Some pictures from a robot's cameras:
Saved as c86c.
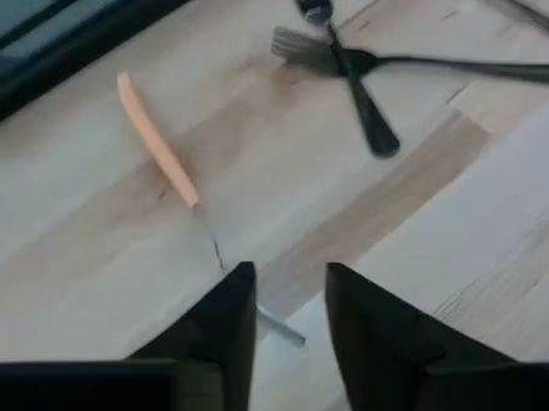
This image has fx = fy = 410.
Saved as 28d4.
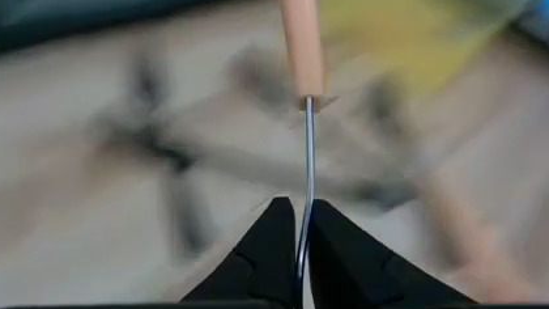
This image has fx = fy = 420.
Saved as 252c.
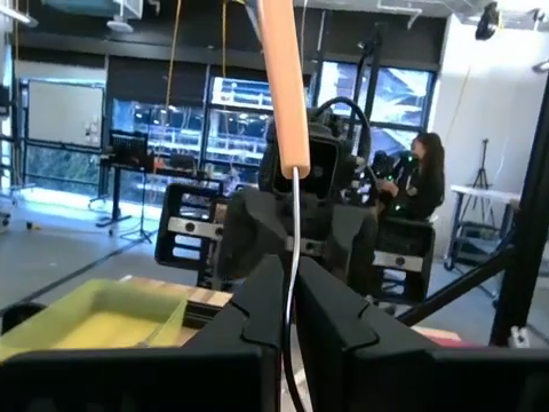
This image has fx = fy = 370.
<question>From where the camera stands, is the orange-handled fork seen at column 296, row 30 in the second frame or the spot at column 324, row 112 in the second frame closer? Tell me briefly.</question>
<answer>That would be the orange-handled fork seen at column 296, row 30 in the second frame.</answer>
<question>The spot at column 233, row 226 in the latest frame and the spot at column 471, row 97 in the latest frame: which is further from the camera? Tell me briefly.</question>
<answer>The spot at column 471, row 97 in the latest frame is the farther one.</answer>
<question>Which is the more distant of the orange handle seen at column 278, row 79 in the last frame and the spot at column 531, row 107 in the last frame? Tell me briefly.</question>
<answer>It would be the spot at column 531, row 107 in the last frame.</answer>
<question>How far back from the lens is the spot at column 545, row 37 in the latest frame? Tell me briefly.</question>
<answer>About 398.8 centimeters.</answer>
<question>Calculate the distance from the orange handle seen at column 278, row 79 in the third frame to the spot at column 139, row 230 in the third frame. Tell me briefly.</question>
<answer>My estimate is 440.5 centimeters.</answer>
